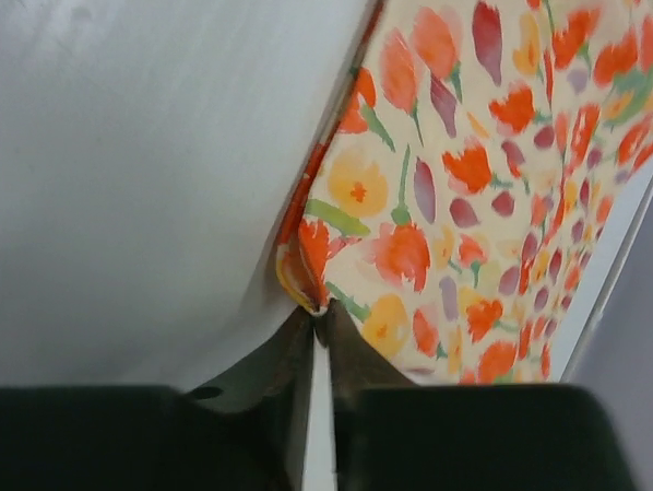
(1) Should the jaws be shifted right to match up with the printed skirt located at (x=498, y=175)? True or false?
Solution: True.
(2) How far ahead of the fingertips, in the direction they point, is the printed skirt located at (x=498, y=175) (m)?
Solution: 0.087 m.
